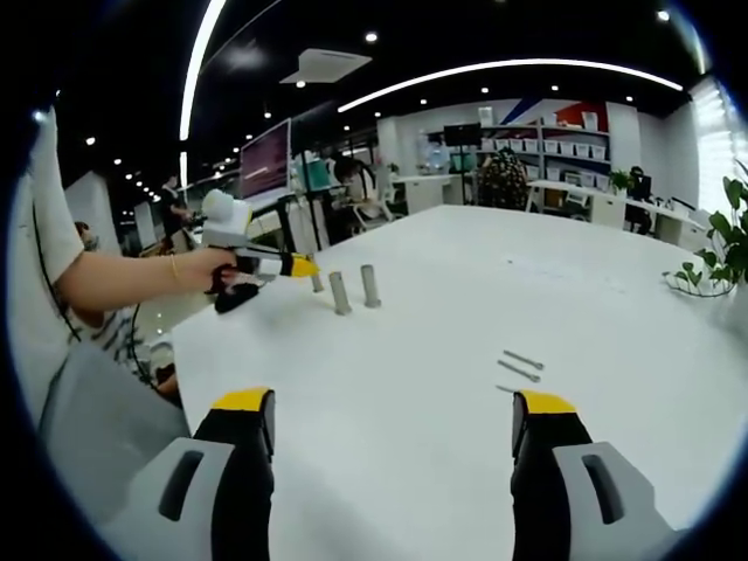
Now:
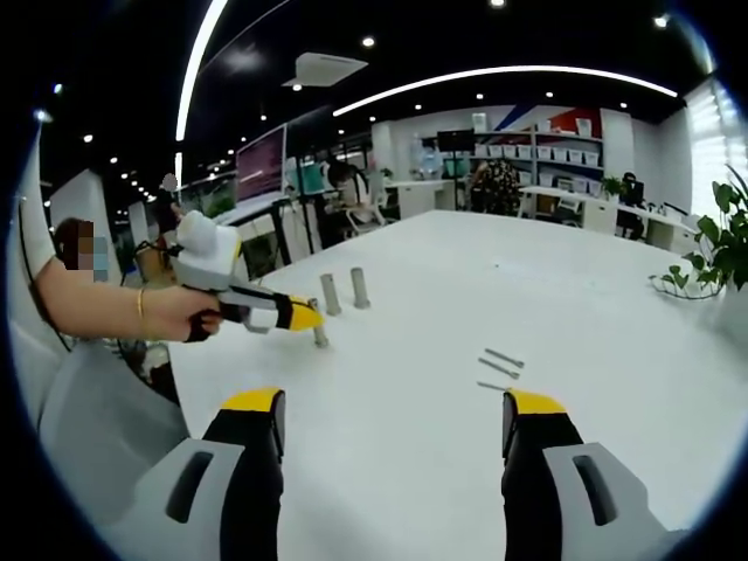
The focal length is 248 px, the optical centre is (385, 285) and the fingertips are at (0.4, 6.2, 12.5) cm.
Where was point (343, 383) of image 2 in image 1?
[352, 385]
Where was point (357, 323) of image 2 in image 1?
[367, 321]
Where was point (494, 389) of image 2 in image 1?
[512, 393]
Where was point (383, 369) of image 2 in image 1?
[396, 371]
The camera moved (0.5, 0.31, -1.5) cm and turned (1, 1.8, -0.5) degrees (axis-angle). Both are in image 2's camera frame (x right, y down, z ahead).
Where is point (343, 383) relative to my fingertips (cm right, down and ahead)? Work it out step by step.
In image 1: (352, 385)
Lens distortion: small
Without the rotation = (352, 385) rotated by (-1, -1.8, 0.5) degrees = (343, 390)
Parallax in y = 390 - 383 = 7 px, too small to triangulate
Estimated depth ≈ 25.5 cm
Right of the camera ≈ -4.7 cm
Down from the camera ≈ 10.9 cm
From the fingertips = (right, down, depth) - fingertips = (-4.7, 10.9, 25.5) - (0.4, 6.2, 12.5) = (-5.1, 4.7, 13.0) cm
Between the fingers? no
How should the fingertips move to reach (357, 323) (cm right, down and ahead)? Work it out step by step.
In image 1: (367, 321)
Lens distortion: small
Without the rotation = (367, 321) rotated by (-1, -1.8, 0.5) degrees = (359, 325)
Parallax in x = 359 - 357 = 2 px, too small to triangulate
Estimated depth ≈ 36.4 cm
Right of the camera ≈ -4.3 cm
Down from the camera ≈ 5.6 cm
From the fingertips = (right, down, depth) - fingertips = (-4.3, 5.6, 36.4) - (0.4, 6.2, 12.5) = (-4.7, -0.6, 23.9) cm
Between the fingers? no
